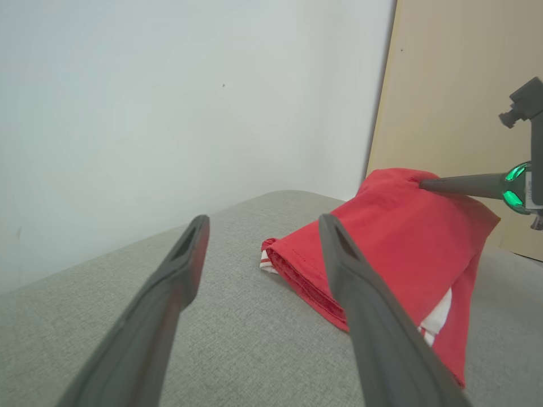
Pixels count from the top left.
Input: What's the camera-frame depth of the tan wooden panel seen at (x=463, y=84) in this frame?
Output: 0.928 meters
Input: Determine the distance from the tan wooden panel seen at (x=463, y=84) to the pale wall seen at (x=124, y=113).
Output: 1.030 meters
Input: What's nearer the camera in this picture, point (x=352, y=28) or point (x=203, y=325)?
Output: Point (x=203, y=325)
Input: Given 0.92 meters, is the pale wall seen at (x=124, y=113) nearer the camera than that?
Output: Yes
